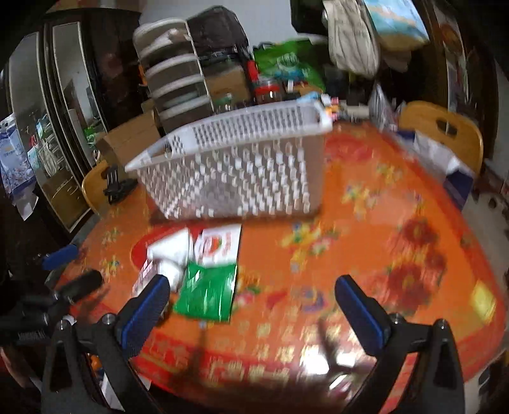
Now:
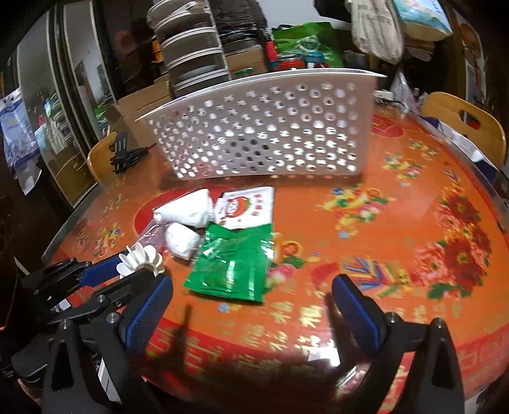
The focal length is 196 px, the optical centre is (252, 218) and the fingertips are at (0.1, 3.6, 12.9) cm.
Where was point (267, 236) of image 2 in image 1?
[233, 271]
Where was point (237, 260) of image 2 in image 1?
[211, 290]
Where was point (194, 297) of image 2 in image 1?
[181, 318]
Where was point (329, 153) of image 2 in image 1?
[286, 197]
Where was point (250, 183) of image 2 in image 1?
[223, 221]
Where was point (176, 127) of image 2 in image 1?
[159, 176]
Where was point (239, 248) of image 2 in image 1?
[211, 281]
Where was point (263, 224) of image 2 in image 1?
[230, 261]
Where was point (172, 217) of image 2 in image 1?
[161, 255]
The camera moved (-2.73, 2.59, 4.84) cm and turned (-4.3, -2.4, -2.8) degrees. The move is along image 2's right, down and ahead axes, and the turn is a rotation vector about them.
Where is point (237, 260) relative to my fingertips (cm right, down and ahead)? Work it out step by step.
In image 1: (211, 290)
Lens distortion: too large to triangulate
Depth by eye ≈ 14.4 cm
Right of the camera = (x − centre x) × depth ÷ focal length = (237 − 252) × 14.4 ÷ 196 = -1.1 cm
Down from the camera = (y − centre y) × depth ÷ focal length = (260 − 218) × 14.4 ÷ 196 = 3.1 cm
Offset = (right, down, depth) − fingertips = (-1.1, 3.1, 14.4) − (0.1, 3.6, 12.9) = (-1.2, -0.5, 1.5) cm
If I closed now, would that point be between the fingertips? no
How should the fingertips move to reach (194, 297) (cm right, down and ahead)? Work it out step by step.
In image 1: (181, 318)
Lens distortion: too large to triangulate
Depth by eye ≈ 14.9 cm
Right of the camera ≈ -4.8 cm
Down from the camera ≈ 6.6 cm
Offset = (right, down, depth) − fingertips = (-4.8, 6.6, 14.9) − (0.1, 3.6, 12.9) = (-4.9, 3.0, 2.0) cm
If I closed now, would that point be between the fingertips? no
